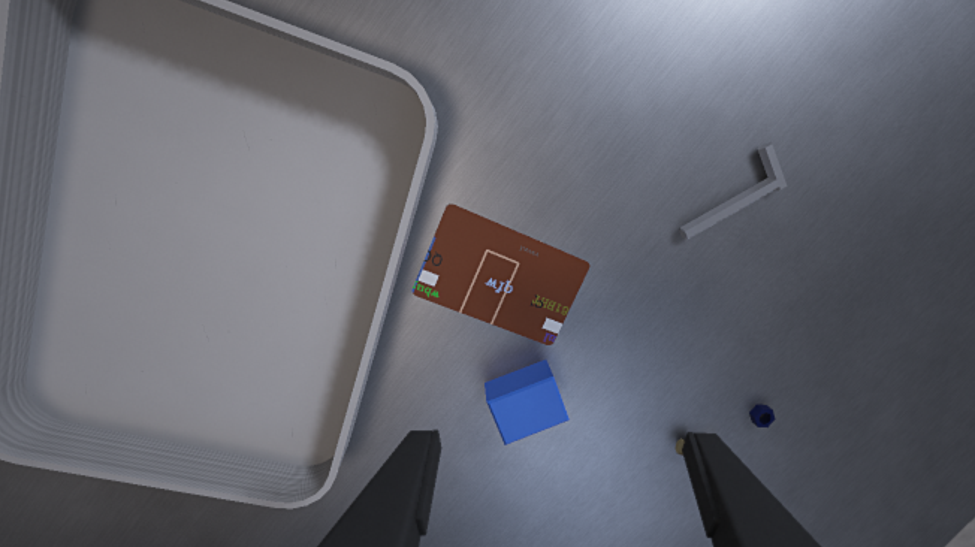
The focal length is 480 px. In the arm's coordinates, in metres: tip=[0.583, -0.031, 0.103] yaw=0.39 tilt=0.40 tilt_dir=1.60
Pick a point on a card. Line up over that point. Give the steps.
Card: at (500, 275)
Spot straight below the gripper: (513, 303)
Gap right in the picture ≈ -0.007 m
Gap up in the picture ≈ 0.016 m
Picture right, in the arm's axes = (cos(yaw), sin(yaw)) = (cos(0.39), sin(0.39)) = (0.925, 0.380)
Picture up, in the arm's axes = (-sin(yaw), cos(yaw)) = (-0.380, 0.925)
Move = gap right × picture right + gap up × picture up = -0.007 × (0.925, 0.380) + 0.016 × (-0.380, 0.925) = (-0.013, 0.012) m
Goal = tip + move = (0.583, -0.031) + (-0.013, 0.012) = (0.570, -0.019) m
Distance to move = √((-0.013)² + 0.012²) = 0.018 m
Lined up before moving (within 0.02 m)? 0.018 < 0.02, so yes
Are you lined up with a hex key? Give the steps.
Hex key: at (743, 198)
Spot straight below the gripper: (513, 303)
Gap right in the picture ≈ 0.128 m
Gap up in the picture ≈ 0.059 m
Picture right, in the arm's axes = (cos(yaw), sin(yaw)) = (cos(0.39), sin(0.39)) = (0.925, 0.380)
Picture up, in the arm's axes = (-sin(yaw), cos(yaw)) = (-0.380, 0.925)
Move = gap right × picture right + gap up × picture up = 0.128 × (0.925, 0.380) + 0.059 × (-0.380, 0.925) = (0.096, 0.103) m
Goal = tip + move = (0.583, -0.031) + (0.096, 0.103) = (0.679, 0.072) m
Distance to move = √(0.096² + 0.103²) = 0.141 m
Lined up (within 0.02 m)? 0.141 ≥ 0.02, so no
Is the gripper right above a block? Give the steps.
Block: at (525, 402)
Spot straight below the gripper: (513, 303)
Gap right in the picture ≈ 0.004 m
Gap up in the picture ≈ -0.049 m
Picture right, in the arm's axes = (cos(yaw), sin(yaw)) = (cos(0.39), sin(0.39)) = (0.925, 0.380)
Picture up, in the arm's axes = (-sin(yaw), cos(yaw)) = (-0.380, 0.925)
Move = gap right × picture right + gap up × picture up = 0.004 × (0.925, 0.380) + (-0.049) × (-0.380, 0.925) = (0.022, -0.044) m
Goal = tip + move = (0.583, -0.031) + (0.022, -0.044) = (0.605, -0.075) m
Distance to move = √(0.022² + (-0.044)²) = 0.049 m
Lined up (within 0.02 m)? 0.049 ≥ 0.02, so no
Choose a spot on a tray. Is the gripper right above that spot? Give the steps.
Tray: at (180, 233)
Spot straight below the gripper: (513, 303)
Gap right in the picture ≈ -0.163 m
Gap up in the picture ≈ 0.042 m
Picture right, in the arm's axes = (cos(yaw), sin(yaw)) = (cos(0.39), sin(0.39)) = (0.925, 0.380)
Picture up, in the arm's axes = (-sin(yaw), cos(yaw)) = (-0.380, 0.925)
Move = gap right × picture right + gap up × picture up = -0.163 × (0.925, 0.380) + 0.042 × (-0.380, 0.925) = (-0.167, -0.023) m
Goal = tip + move = (0.583, -0.031) + (-0.167, -0.023) = (0.416, -0.054) m
Distance to move = √((-0.167)² + (-0.023)²) = 0.169 m
Lined up (within 0.02 m)? 0.169 ≥ 0.02, so no
